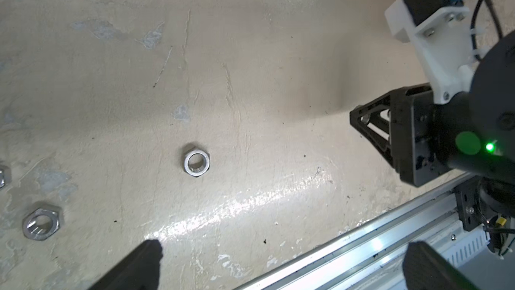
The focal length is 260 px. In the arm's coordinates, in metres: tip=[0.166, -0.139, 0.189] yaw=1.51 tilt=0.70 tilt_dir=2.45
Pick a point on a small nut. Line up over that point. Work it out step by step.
Small nut: pixel (41, 225)
Where the gripper would land: (208, 176)
Error right in the image ≈ -0.125 m
Error up in the image ≈ -0.026 m
Image right, in the arm's axes = (cos(yaw), sin(yaw)) = (cos(1.51), sin(1.51)) = (0.061, 0.998)
Image up, in the arm's axes = (-sin(yaw), cos(yaw)) = (-0.998, 0.061)
Move = error right × image right + error up × image up = -0.125 × (0.061, 0.998) + (-0.026) × (-0.998, 0.061) = (0.018, -0.126) m
New position = tip + move = (0.166, -0.139) + (0.018, -0.126) = (0.184, -0.265) m
Distance to move = √(0.018² + (-0.126)²) = 0.127 m
Lined up already (within 0.02 m)? 0.127 ≥ 0.02, so no
